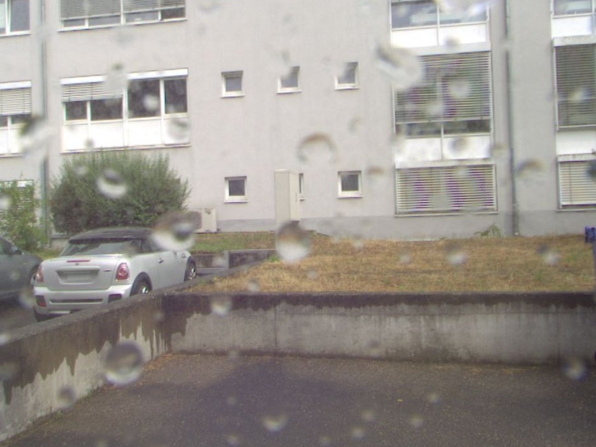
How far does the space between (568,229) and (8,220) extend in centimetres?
1558

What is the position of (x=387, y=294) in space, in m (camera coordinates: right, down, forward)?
(0.95, 0.74, 7.04)

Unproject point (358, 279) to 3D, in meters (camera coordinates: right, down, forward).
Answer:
(0.76, 0.69, 8.29)

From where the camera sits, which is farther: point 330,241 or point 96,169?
point 330,241

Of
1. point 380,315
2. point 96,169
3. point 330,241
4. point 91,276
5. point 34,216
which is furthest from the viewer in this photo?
point 34,216

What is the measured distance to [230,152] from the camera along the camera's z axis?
18.9 metres

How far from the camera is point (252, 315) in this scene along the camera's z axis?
671 cm

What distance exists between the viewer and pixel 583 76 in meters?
18.3

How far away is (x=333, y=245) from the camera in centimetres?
1525

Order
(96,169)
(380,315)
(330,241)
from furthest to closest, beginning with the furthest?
(330,241), (96,169), (380,315)

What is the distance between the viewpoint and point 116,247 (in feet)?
28.9

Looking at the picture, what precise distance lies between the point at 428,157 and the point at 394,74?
251 centimetres

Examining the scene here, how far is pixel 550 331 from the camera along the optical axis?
6244 millimetres

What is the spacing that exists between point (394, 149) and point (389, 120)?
2.71ft

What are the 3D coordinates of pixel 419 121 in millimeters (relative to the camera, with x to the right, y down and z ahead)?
(3427, -2829, 18670)

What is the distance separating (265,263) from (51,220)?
9.15 meters

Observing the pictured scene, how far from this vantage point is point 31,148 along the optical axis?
19547 mm

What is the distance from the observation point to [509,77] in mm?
18435

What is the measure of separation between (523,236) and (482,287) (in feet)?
34.8

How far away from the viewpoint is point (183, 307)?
22.4 feet

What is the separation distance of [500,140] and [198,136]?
8657 mm

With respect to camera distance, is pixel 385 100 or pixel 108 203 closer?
pixel 108 203

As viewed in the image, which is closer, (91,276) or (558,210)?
(91,276)
